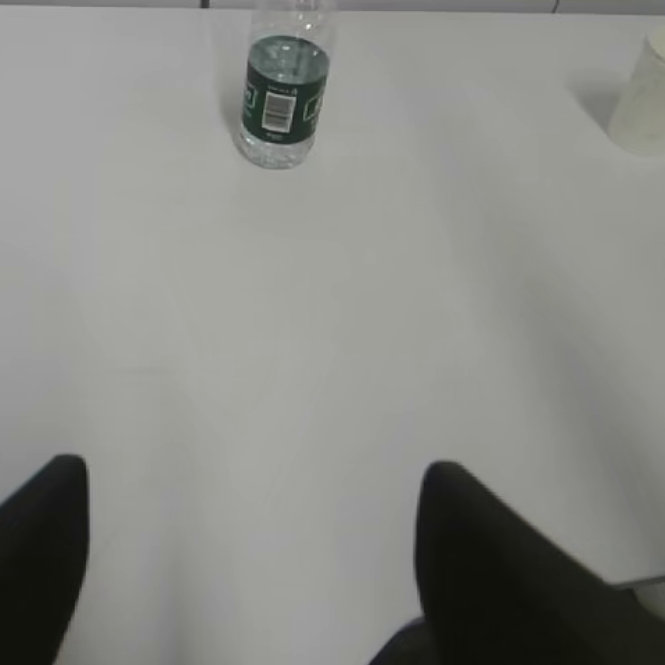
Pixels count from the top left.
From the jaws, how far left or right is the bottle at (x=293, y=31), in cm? 2.5 right
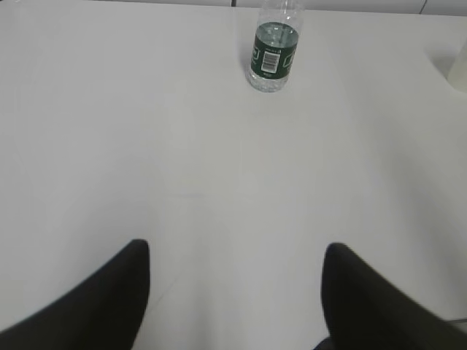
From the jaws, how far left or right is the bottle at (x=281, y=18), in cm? 5.5 right
